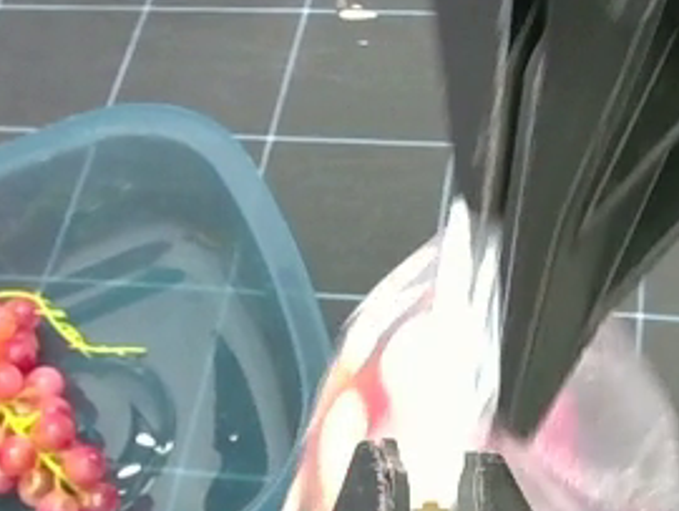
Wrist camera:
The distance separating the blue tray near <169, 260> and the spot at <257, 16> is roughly 187 mm.
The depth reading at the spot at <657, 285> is 492 mm.
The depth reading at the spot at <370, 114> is 591 mm.
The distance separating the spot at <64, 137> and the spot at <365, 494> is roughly 425 mm.
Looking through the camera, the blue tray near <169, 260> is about 559 mm away.
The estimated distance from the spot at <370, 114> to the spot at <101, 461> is 252 mm.
